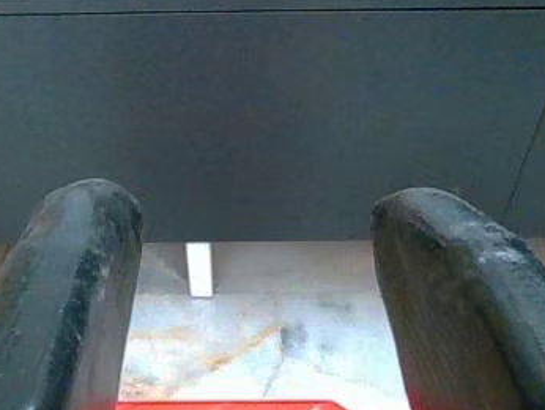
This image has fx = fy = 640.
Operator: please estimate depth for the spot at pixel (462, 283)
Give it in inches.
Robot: 2.8 in
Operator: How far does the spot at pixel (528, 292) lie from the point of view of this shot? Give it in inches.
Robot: 2.6 in
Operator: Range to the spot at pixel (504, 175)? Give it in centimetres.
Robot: 81.1 cm
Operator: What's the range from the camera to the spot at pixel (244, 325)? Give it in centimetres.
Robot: 103.2 cm
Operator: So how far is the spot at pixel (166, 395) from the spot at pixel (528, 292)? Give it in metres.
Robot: 0.919 m
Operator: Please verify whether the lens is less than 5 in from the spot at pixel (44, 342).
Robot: yep
